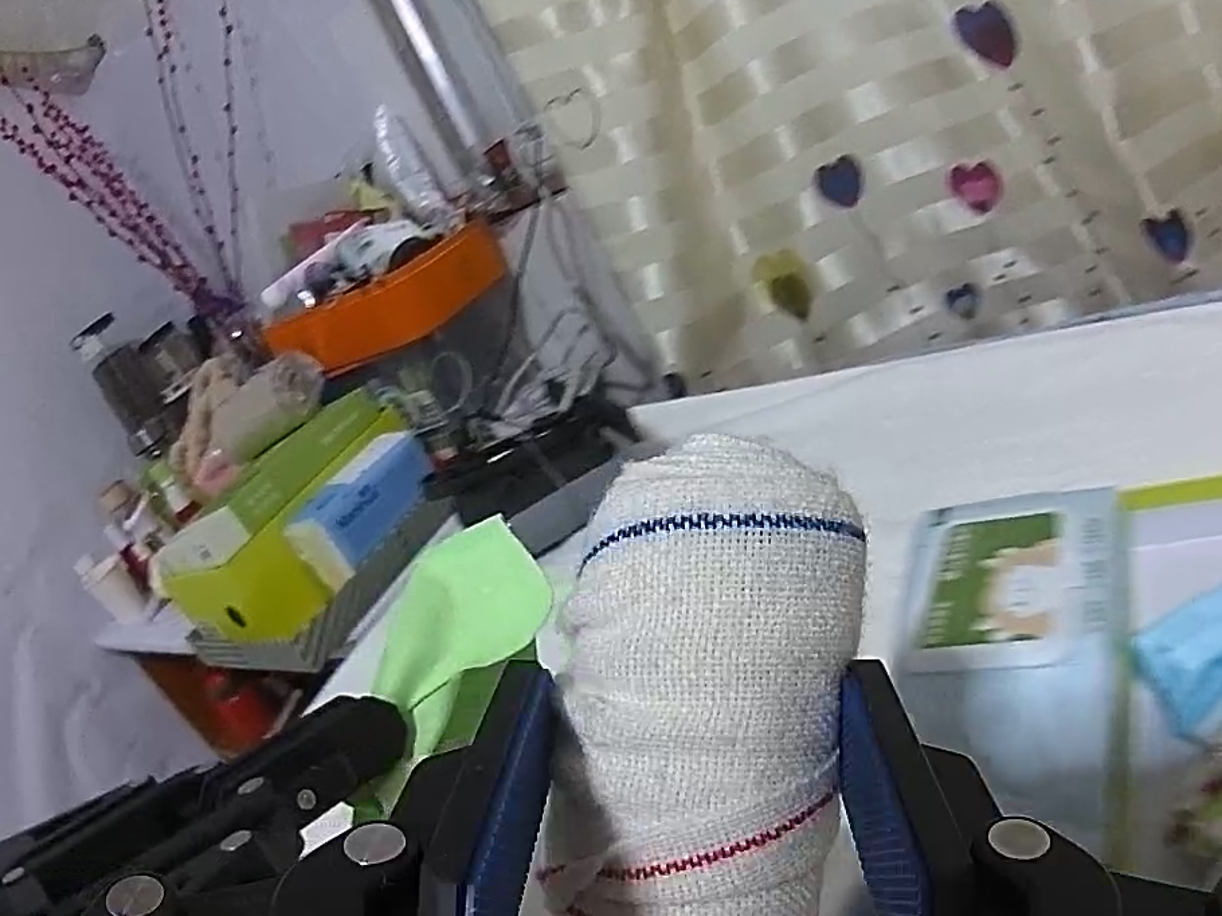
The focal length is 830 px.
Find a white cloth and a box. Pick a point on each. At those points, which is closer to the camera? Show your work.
White cloth: at (716, 602), depth: about 11.2 cm
Box: at (372, 492), depth: about 68.1 cm
Comparison: 11.2 < 68.1
Answer: white cloth
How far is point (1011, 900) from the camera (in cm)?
6.9
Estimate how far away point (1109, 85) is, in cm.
54.9
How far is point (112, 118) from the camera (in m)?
0.972
